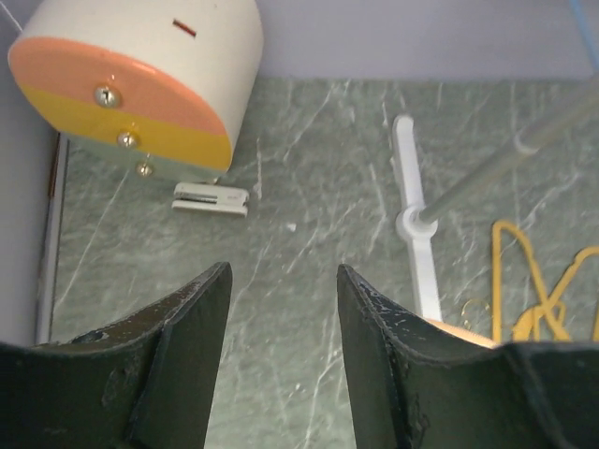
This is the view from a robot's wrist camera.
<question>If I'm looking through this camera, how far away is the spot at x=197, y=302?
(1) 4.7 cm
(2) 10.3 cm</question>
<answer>2</answer>
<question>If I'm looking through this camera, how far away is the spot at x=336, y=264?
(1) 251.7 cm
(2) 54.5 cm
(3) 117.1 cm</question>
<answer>2</answer>
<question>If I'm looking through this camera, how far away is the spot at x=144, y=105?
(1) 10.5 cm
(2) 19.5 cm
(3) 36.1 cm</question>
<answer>3</answer>
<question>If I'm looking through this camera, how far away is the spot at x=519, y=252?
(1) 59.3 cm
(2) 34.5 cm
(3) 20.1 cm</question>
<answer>1</answer>
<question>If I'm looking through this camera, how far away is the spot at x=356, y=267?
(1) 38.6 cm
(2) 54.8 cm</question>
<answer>2</answer>
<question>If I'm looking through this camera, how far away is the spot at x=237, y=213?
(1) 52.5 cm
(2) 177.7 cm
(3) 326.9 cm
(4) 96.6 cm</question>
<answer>1</answer>
